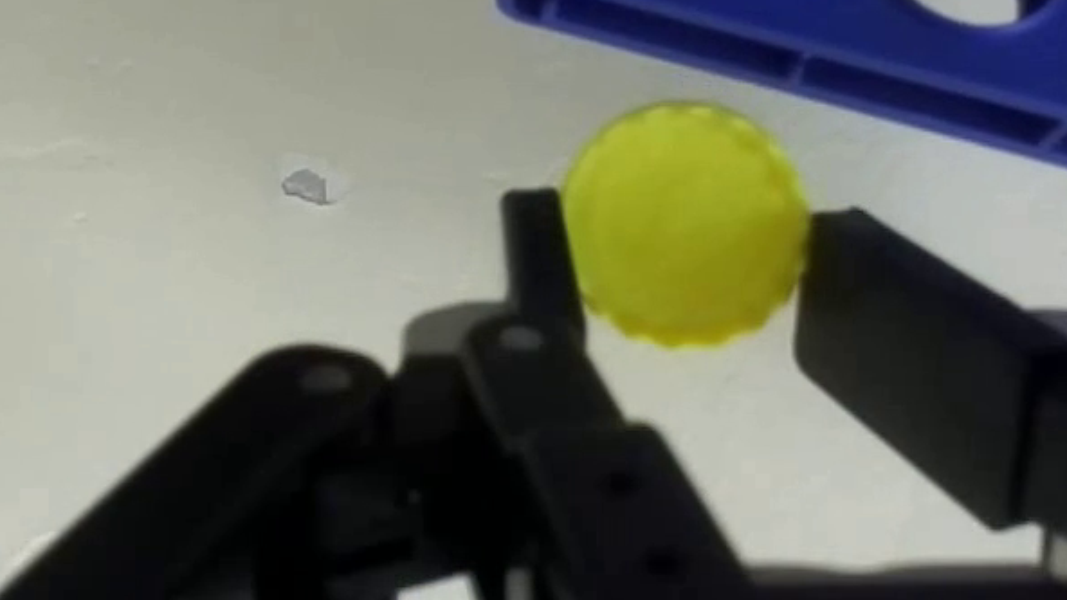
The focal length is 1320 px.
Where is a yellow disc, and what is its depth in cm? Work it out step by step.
Location: (682, 220)
Opposite edges: (664, 104), (712, 344)
Apparent size = sqrt((712 - 664)^2 + (344 - 104)^2) = 245 px
Physical size: about 3.0 cm
Depth = focal length * physical size / apparent size = 1320 * 3.0 / 245 = 16.2 cm
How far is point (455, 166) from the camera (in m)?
0.363
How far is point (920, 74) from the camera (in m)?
0.174
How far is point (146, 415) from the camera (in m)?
0.330
